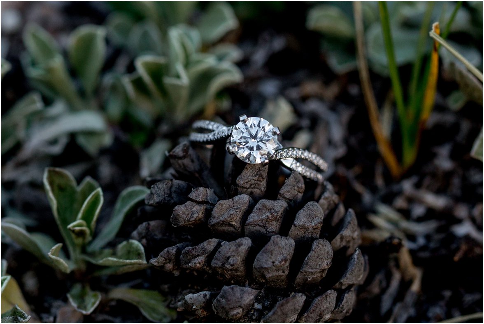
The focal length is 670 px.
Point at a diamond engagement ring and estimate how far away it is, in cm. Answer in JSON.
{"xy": [258, 145], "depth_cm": 9.1}
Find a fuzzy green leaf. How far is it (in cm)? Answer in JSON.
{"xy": [62, 200], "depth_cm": 10.1}
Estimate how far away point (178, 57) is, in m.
0.11
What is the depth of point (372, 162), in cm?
12.1
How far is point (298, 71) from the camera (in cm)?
13.6
